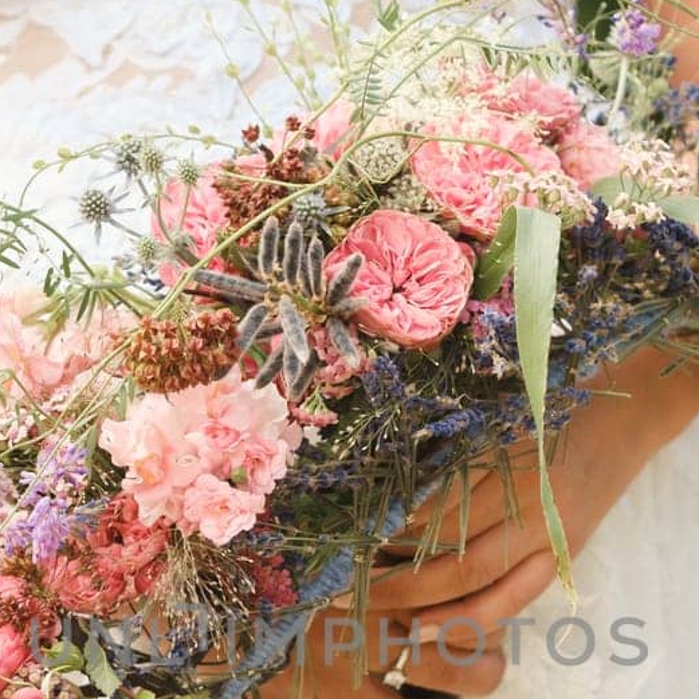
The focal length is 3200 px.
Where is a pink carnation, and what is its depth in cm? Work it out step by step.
Location: (201, 451)
Opposite edges: (125, 472), (297, 425)
Apparent size = √((297 − 125)² + (472 − 425)²) = 178 px
True size ≈ 5.9 cm
Depth = focal length × true size ÷ apparent size = 3200 × 5.9 ÷ 178 = 106.1 cm
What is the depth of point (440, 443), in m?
1.126
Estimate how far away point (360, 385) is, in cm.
109.6
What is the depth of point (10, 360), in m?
1.098
